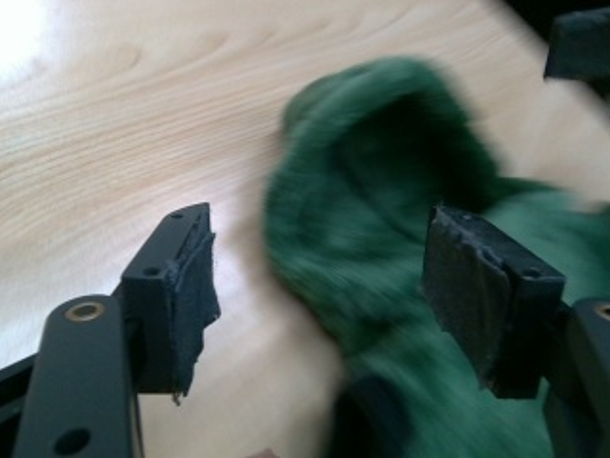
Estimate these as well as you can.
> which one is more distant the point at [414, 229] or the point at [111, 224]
point at [414, 229]
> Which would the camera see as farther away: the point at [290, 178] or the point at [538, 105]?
point at [538, 105]
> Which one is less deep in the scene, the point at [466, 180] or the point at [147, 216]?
point at [147, 216]
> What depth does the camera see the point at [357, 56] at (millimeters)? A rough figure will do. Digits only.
256
